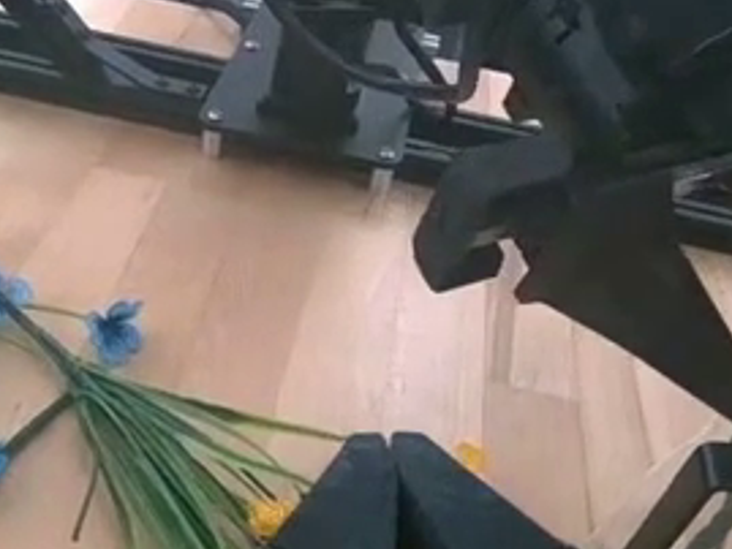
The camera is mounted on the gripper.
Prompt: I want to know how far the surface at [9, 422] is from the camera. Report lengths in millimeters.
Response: 352 mm, roughly.

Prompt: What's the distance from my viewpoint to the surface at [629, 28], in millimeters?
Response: 291 mm.

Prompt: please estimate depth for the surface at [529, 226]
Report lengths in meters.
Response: Around 0.276 m.

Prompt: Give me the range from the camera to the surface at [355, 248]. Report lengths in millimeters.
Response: Its depth is about 496 mm.

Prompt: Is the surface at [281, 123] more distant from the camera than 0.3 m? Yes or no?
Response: yes

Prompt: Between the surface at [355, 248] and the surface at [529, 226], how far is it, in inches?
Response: Around 8.9 in, point to point.

